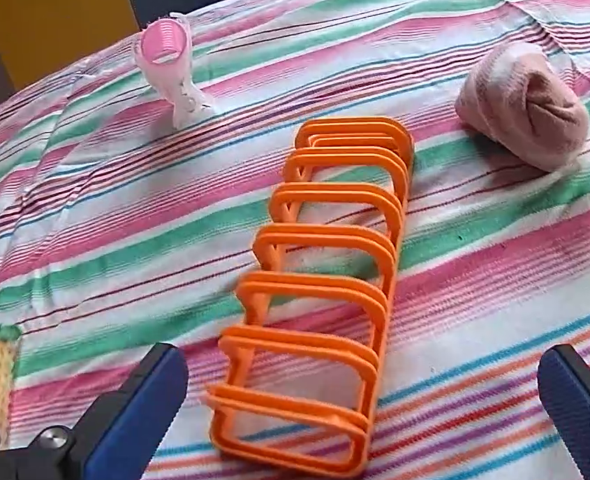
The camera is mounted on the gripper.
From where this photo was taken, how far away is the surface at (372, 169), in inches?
7.1 in
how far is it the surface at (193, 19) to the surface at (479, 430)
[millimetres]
376 mm
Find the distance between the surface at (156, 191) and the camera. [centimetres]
21.5 cm
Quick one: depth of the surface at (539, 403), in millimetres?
104 mm
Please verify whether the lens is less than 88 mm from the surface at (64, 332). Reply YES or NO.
NO
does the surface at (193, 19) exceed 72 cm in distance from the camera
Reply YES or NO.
NO
